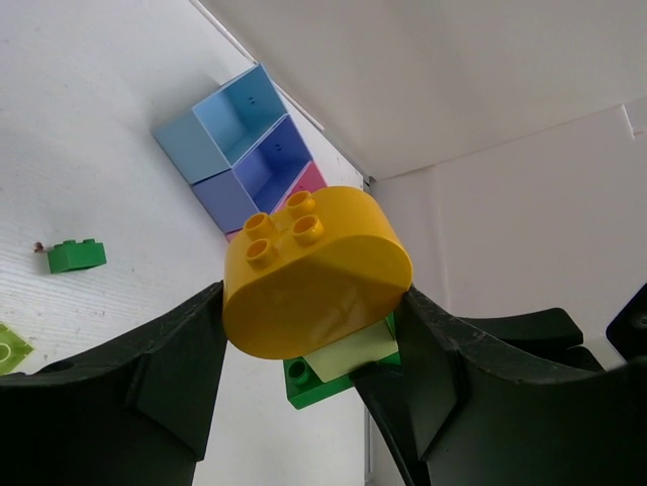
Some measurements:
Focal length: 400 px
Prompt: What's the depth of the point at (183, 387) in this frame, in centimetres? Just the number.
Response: 10.0

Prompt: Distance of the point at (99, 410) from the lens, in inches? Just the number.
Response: 2.5

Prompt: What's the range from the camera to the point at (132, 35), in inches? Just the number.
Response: 17.7

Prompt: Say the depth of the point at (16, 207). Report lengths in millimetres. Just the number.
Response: 320

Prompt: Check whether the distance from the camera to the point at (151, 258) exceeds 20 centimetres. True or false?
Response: True

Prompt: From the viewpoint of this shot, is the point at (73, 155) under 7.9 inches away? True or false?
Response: False

